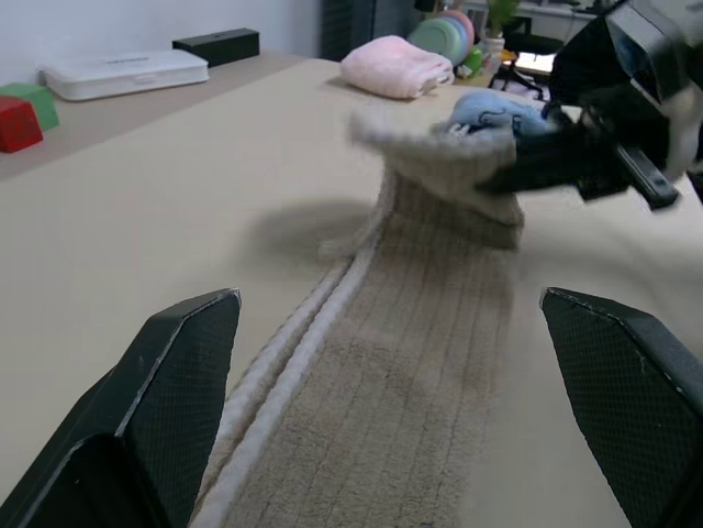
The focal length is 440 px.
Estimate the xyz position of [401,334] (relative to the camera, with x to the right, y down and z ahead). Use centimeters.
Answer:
(2.8, 3.9, 24.3)

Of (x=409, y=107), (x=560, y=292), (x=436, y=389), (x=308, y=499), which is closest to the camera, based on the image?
(x=560, y=292)

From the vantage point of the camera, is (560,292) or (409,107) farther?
(409,107)

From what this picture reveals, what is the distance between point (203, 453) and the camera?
0.254 ft

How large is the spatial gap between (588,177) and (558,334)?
0.634ft

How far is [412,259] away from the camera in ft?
0.977

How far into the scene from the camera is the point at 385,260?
0.296 metres

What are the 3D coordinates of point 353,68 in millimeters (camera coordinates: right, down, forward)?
(4, -295, 649)

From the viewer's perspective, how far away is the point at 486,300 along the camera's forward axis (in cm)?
27.6

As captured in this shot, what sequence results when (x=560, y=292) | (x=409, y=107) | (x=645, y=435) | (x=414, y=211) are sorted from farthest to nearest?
(x=409, y=107) > (x=414, y=211) > (x=560, y=292) > (x=645, y=435)

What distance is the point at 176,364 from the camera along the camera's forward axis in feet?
0.223

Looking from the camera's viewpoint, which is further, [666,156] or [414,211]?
[414,211]

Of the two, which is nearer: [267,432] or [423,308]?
[267,432]

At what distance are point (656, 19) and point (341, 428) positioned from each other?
256 mm

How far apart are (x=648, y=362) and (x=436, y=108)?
0.610 meters

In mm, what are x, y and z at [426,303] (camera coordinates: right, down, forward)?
(47, 23, 267)

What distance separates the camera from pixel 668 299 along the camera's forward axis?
0.299 m

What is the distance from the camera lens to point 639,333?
0.070 meters

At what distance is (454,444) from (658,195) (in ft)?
0.517

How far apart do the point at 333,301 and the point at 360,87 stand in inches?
19.35

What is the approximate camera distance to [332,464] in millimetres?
178

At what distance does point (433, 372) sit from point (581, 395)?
0.142 m

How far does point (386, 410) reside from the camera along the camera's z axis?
20.3 cm
